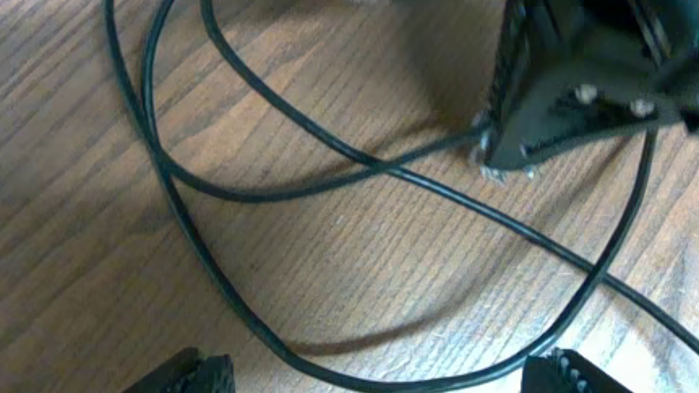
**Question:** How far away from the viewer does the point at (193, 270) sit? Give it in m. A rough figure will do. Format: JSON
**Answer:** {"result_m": 0.21}

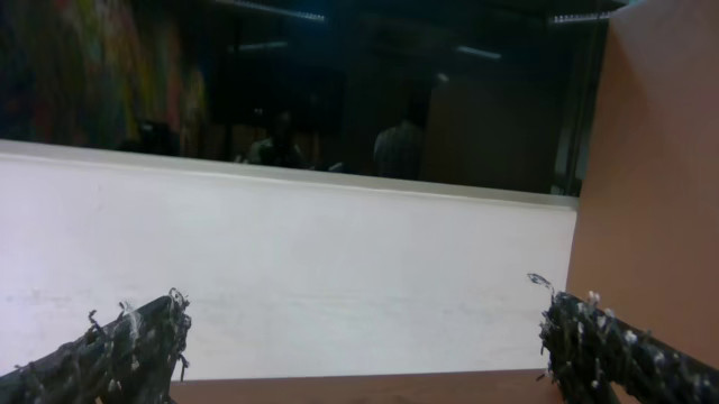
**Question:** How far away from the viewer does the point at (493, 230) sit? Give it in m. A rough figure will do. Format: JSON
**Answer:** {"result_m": 0.72}

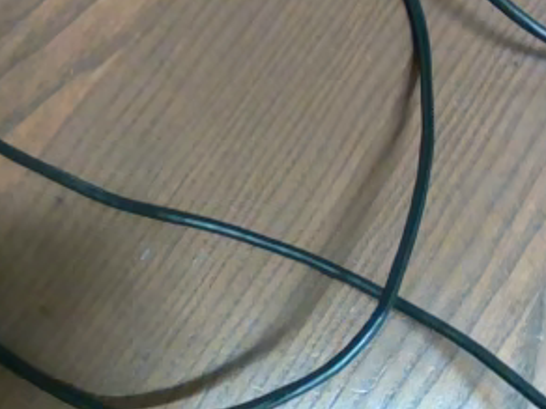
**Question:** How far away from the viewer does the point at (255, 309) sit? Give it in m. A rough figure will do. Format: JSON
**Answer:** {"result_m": 0.21}

